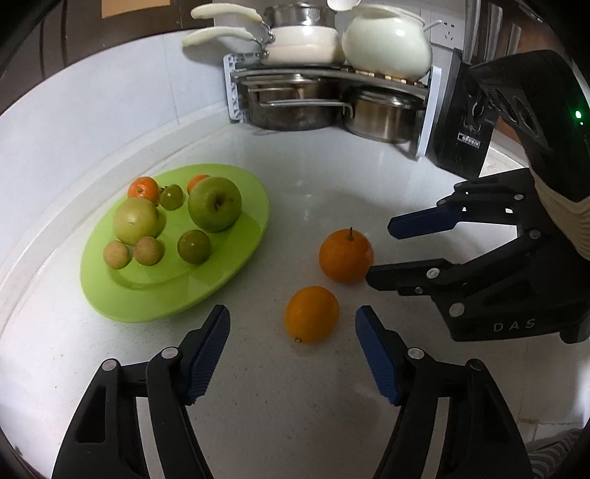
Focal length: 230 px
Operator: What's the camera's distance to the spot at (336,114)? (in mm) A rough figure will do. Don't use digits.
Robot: four hundred twelve millimetres
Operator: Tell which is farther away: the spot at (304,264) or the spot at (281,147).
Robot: the spot at (281,147)
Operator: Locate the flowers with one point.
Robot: no flowers in this image
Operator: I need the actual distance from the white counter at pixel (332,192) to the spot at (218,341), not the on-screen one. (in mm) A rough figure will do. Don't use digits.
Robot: two hundred eleven millimetres
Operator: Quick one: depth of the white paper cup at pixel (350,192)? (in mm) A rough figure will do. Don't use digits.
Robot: not found
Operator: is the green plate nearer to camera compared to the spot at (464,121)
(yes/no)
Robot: yes
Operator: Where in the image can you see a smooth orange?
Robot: (312,314)
